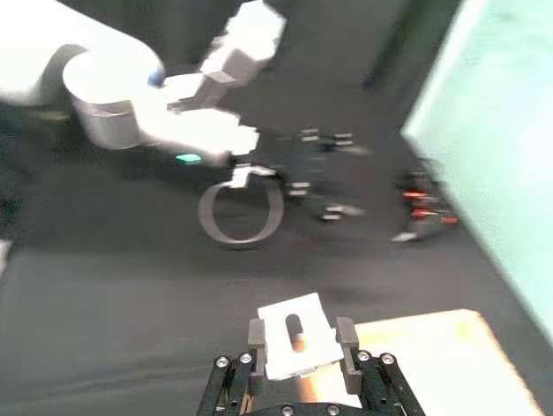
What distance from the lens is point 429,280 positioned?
1.455 feet

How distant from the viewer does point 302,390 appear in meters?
0.315

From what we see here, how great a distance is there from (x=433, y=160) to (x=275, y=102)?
58.1cm

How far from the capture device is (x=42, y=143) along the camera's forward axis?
39.96 inches

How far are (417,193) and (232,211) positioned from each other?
0.274 meters

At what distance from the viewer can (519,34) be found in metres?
0.759

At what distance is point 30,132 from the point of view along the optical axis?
0.979 meters

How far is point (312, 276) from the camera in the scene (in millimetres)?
407

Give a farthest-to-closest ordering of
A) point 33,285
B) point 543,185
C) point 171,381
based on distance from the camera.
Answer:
point 543,185 → point 33,285 → point 171,381

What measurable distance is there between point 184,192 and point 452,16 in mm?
815

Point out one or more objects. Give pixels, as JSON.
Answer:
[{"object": "slotted angle iron", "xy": [294, 340]}]

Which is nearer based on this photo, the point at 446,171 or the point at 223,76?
the point at 223,76

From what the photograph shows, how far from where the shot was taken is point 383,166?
1.952ft

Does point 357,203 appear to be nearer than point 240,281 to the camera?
No

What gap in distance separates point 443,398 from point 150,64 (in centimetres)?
43.1

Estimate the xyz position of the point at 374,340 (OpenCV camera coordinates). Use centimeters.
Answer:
(10.1, 13.6, 35.5)

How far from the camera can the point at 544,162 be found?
0.701m

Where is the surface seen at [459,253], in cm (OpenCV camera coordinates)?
(26.0, 6.5, 49.0)
